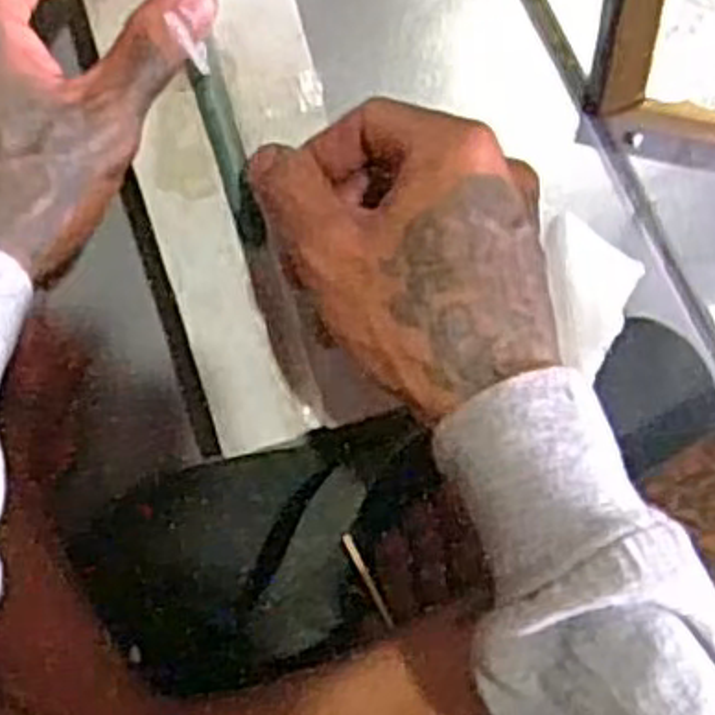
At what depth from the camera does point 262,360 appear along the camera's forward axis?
1.381ft

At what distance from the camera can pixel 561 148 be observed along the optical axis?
46.3cm

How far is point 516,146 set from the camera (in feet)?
1.53

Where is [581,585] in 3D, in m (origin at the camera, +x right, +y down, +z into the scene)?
(0.058, 0.058, 0.299)

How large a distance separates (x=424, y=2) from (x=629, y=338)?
0.16 metres

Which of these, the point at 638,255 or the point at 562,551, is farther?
the point at 638,255

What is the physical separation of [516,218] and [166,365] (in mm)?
169

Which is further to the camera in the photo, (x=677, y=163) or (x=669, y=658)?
(x=677, y=163)

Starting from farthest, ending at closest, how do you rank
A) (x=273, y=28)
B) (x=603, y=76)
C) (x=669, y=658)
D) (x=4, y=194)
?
1. (x=603, y=76)
2. (x=273, y=28)
3. (x=4, y=194)
4. (x=669, y=658)

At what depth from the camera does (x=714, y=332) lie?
1.512ft

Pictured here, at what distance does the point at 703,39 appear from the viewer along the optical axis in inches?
18.18

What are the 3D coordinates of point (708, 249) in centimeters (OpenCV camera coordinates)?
(14.1, -4.3, 46.3)

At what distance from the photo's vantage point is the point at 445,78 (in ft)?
1.54

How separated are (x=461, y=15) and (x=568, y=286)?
11.7 cm

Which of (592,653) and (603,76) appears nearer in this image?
(592,653)

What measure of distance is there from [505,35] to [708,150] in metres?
0.09

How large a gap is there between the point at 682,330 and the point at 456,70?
139 mm

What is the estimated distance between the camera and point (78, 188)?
1.167 feet

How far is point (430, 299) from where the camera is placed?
1.068 ft

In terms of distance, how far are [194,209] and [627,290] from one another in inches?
6.86

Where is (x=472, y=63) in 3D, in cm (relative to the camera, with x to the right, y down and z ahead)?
(4.6, -11.9, 46.5)

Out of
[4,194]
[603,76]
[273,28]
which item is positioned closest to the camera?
[4,194]

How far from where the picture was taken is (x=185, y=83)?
15.96 inches
